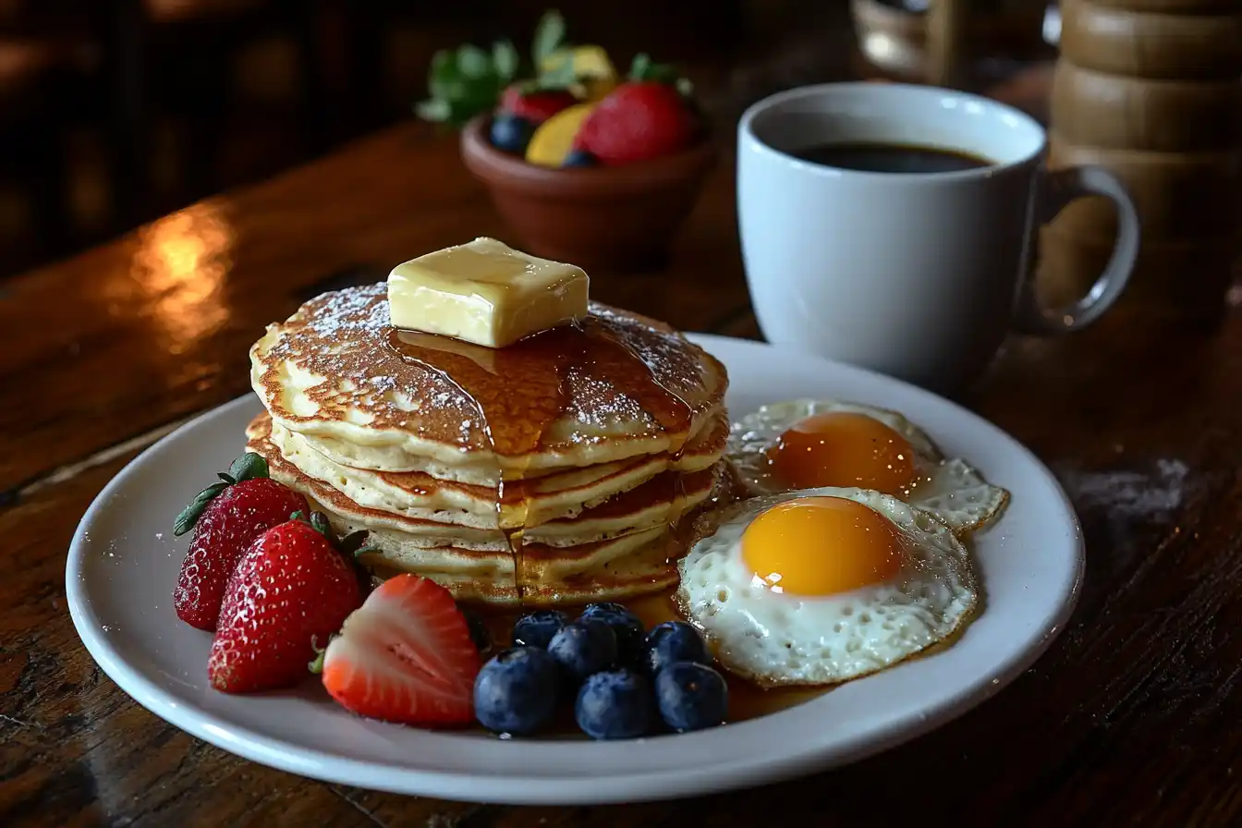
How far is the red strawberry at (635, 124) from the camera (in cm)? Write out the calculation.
Edge pixels: (574, 142), (696, 120)
Physical span ≈ 4.3 cm
Span in pixels = √((696 − 574)² + (142 − 120)²) = 124 px
Focal length ≈ 2290 px
Distance from the camera = focal length × physical span ÷ span in pixels = 2290 × 4.3 ÷ 124 = 79.4 cm
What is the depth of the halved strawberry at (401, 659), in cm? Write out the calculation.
Edge pixels: (323, 659), (481, 659)
Physical span ≈ 3.7 cm
Span in pixels = 481 − 323 = 158 px
Distance from the camera = focal length × physical span ÷ span in pixels = 2290 × 3.7 ÷ 158 = 53.6 cm
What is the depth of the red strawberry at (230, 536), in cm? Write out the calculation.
Edge pixels: (278, 482), (177, 616)
Physical span ≈ 4.3 cm
Span in pixels = √((278 − 177)² + (616 − 482)²) = 168 px
Distance from the camera = focal length × physical span ÷ span in pixels = 2290 × 4.3 ÷ 168 = 58.6 cm
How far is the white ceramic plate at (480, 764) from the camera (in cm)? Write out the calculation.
Edge pixels: (82, 643), (1074, 509)
Physical span ≈ 23.4 cm
Span in pixels = √((1074 − 82)² + (643 − 509)²) = 1001 px
Distance from the camera = focal length × physical span ÷ span in pixels = 2290 × 23.4 ÷ 1001 = 53.5 cm
